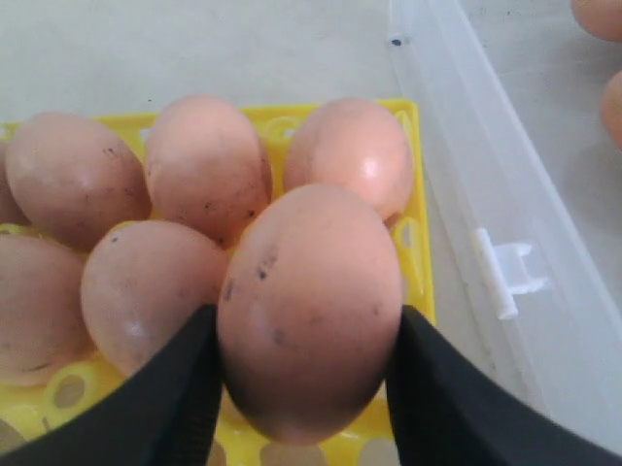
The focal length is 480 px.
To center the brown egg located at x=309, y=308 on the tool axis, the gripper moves 0.0cm to the right and 2.4cm up.
